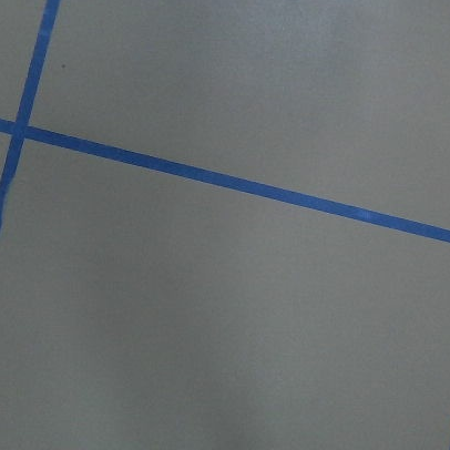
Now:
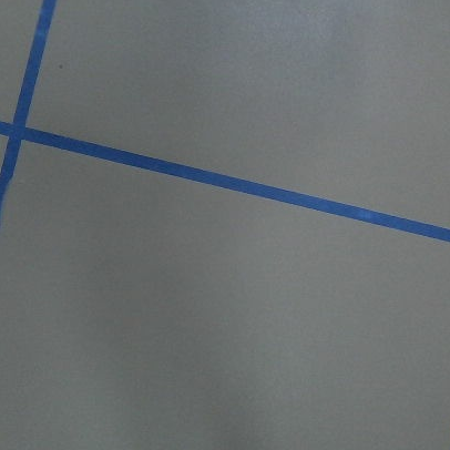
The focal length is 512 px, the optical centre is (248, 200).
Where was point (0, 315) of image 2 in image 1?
[1, 313]
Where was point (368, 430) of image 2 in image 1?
[367, 429]
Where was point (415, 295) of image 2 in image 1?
[414, 295]
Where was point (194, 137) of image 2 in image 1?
[195, 137]
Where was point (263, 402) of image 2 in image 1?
[262, 401]
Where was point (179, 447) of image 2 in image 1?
[178, 445]
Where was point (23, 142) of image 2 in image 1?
[26, 141]
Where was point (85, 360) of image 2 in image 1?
[86, 358]
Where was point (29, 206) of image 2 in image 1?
[31, 205]
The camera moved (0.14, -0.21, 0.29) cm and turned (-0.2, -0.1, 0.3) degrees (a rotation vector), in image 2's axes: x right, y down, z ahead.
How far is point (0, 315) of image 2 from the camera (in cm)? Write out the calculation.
In image 1: (1, 313)
Lens distortion: small
Without the rotation = (1, 313) rotated by (0.2, 0.1, -0.3) degrees = (3, 312)
Parallax in x = 3 − 0 = 3 px, too small to triangulate
Depth ≈ 39.9 cm
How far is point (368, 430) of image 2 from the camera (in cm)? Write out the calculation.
In image 1: (367, 429)
Lens distortion: small
Without the rotation = (367, 429) rotated by (0.2, 0.1, -0.3) degrees = (369, 426)
Parallax in y = 426 − 430 = -4 px, too small to triangulate
Depth ≈ 41.2 cm
